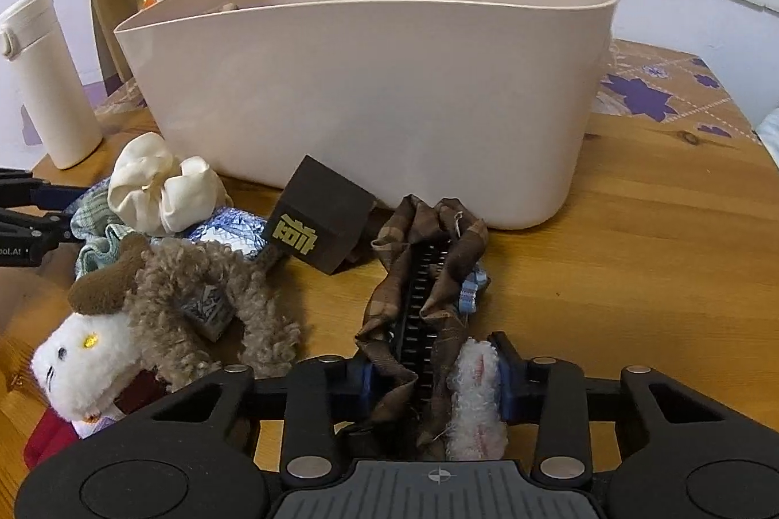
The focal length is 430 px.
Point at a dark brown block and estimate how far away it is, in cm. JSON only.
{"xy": [321, 220], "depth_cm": 17.9}
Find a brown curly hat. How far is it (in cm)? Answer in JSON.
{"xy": [158, 303], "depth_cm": 13.2}
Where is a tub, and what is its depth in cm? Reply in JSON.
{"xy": [373, 100], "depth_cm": 16.5}
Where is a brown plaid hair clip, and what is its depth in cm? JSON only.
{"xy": [424, 277], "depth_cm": 13.8}
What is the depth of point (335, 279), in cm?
20.1
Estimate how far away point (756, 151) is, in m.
0.28
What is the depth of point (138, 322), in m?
0.13
